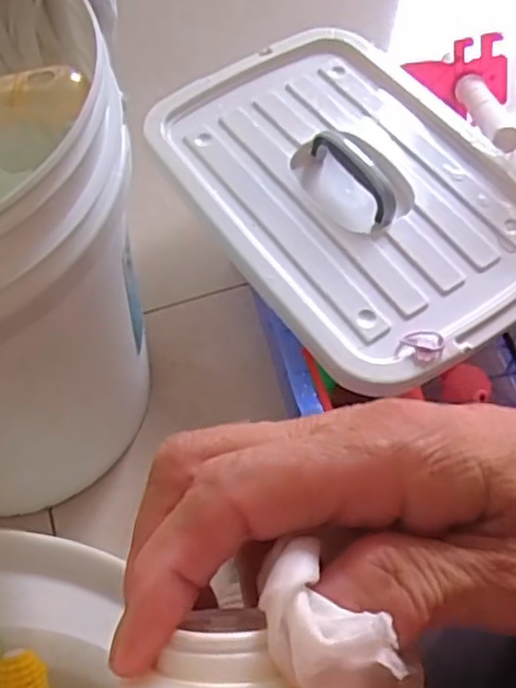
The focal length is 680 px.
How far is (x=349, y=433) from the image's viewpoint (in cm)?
16.0

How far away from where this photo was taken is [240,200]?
2.180 ft

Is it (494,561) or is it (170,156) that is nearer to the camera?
(494,561)

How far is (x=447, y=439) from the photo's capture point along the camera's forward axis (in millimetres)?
158

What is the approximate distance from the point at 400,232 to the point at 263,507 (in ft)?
1.753

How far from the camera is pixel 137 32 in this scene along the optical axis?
966mm

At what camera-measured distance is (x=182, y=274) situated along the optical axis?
76.7cm

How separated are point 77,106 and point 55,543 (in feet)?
0.925

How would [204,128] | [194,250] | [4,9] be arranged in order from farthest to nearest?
[194,250]
[204,128]
[4,9]

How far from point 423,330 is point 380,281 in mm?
61

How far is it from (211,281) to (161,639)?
2.125ft

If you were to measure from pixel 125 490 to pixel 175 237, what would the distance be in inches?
11.69

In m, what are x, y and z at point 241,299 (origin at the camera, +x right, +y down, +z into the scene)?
(-0.018, -0.049, 0.744)

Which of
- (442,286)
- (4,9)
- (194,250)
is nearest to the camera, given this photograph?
(4,9)

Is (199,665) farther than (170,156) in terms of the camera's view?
No

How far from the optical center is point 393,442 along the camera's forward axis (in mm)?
156

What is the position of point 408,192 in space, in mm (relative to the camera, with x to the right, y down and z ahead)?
(144, -145, 668)

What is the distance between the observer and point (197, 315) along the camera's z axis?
727 mm

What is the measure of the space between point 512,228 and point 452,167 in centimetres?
8.5

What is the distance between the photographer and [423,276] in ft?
2.047

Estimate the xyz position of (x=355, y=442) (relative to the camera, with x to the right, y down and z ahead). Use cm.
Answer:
(2.2, 2.2, 15.7)

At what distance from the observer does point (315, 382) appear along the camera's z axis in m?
0.589

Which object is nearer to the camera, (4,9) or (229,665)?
(229,665)
